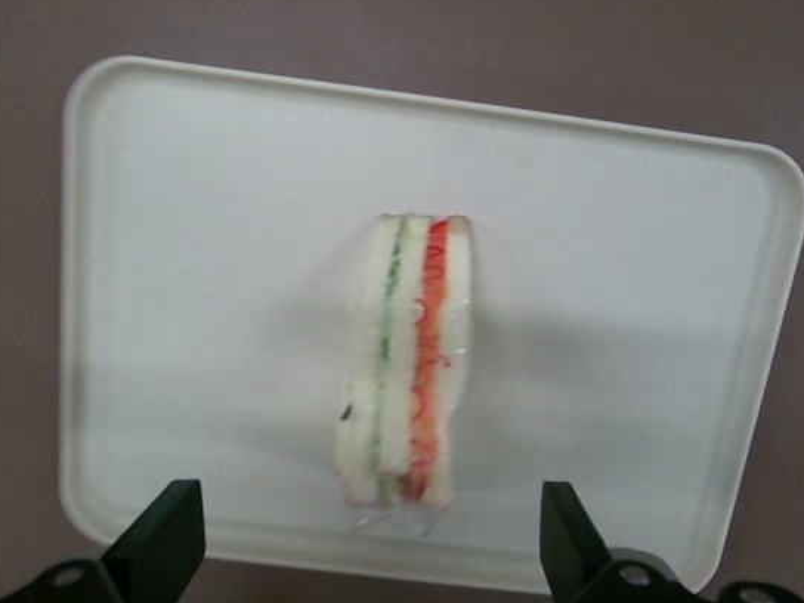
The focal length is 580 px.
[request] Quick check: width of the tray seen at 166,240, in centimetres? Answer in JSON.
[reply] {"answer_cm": 27.4}
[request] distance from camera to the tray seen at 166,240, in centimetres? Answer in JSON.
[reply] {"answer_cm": 30.5}
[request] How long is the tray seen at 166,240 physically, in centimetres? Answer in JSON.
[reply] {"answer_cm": 39.3}
